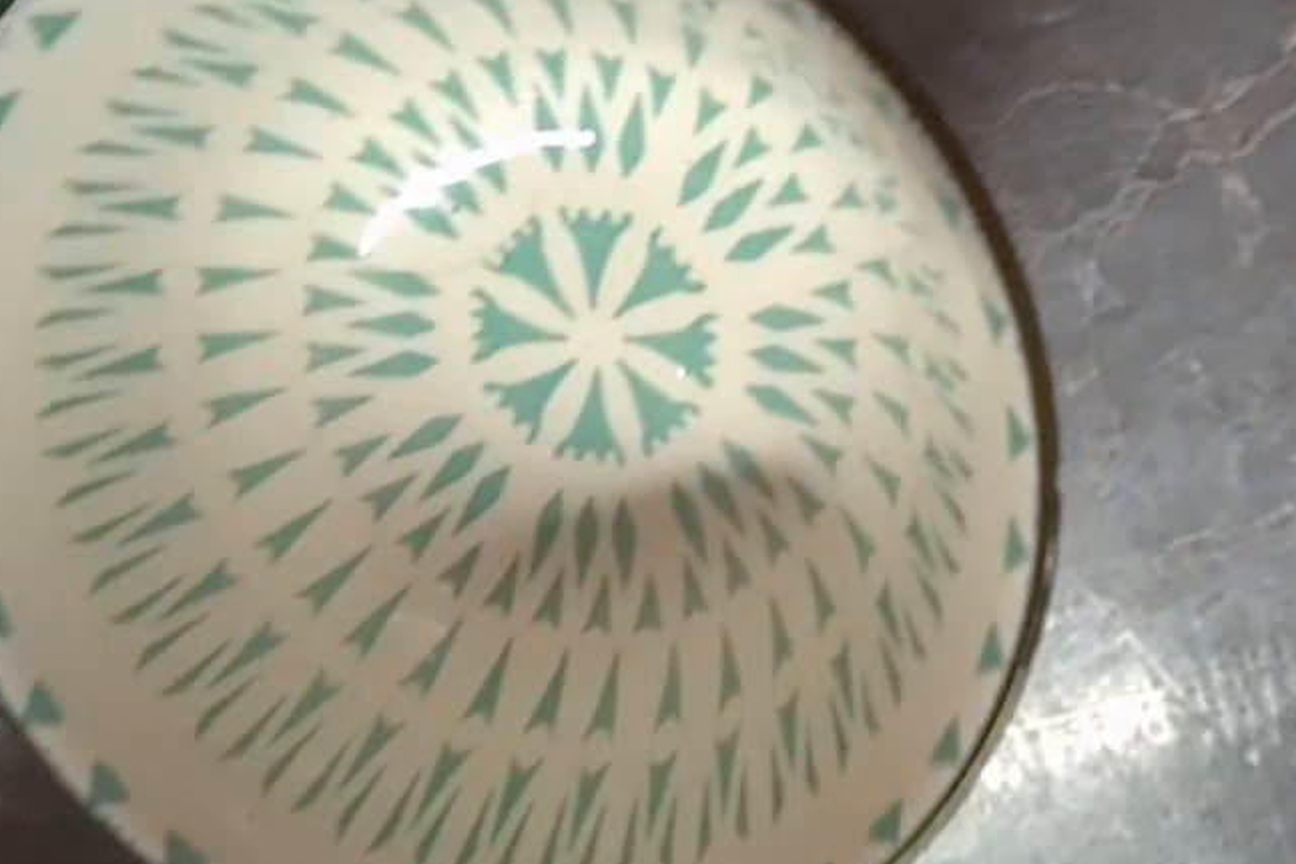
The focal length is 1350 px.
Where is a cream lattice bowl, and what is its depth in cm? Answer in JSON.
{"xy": [468, 361], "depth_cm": 18.7}
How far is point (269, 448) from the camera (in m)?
0.177
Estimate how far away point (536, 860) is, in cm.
16.1
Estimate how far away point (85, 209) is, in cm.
14.6
